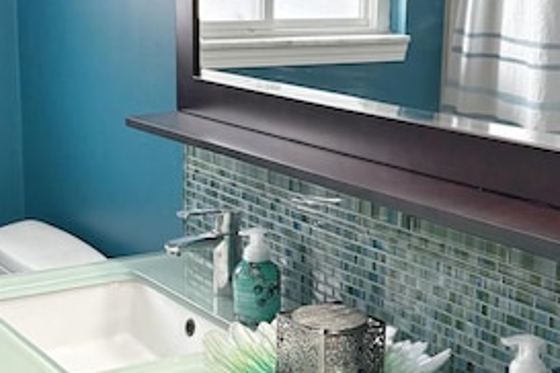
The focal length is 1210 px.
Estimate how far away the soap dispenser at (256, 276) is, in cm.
197.7
